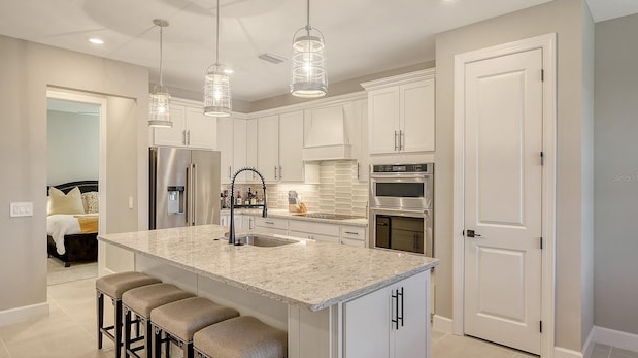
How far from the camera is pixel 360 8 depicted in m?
2.89

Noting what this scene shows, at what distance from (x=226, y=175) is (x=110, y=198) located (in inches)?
63.4

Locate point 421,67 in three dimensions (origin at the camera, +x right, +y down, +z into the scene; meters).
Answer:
(1.14, -1.25, 4.17)

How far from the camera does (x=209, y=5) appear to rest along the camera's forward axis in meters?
2.82

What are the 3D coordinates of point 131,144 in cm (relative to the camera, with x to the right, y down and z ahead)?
(-222, -40, 439)

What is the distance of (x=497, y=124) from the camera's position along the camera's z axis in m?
2.96

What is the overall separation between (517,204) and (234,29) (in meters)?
2.75

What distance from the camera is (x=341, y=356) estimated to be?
1507mm

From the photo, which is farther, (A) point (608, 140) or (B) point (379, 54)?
(B) point (379, 54)

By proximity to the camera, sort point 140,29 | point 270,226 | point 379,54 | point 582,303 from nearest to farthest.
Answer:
1. point 582,303
2. point 140,29
3. point 379,54
4. point 270,226

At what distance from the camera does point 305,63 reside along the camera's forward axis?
196cm

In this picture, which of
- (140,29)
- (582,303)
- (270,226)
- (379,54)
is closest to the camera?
(582,303)

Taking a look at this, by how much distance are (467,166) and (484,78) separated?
72cm

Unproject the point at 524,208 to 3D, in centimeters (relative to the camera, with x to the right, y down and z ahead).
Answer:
(156, 23, 285)

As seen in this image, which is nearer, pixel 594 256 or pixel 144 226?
pixel 594 256

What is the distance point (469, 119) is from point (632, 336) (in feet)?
7.13

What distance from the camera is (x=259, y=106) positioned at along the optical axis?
6189 millimetres

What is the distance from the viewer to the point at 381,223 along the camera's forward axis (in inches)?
152

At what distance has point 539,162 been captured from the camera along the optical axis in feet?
9.10

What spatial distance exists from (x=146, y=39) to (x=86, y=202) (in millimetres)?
5004

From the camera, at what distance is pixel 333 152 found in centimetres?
469

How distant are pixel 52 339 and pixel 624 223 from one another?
189 inches
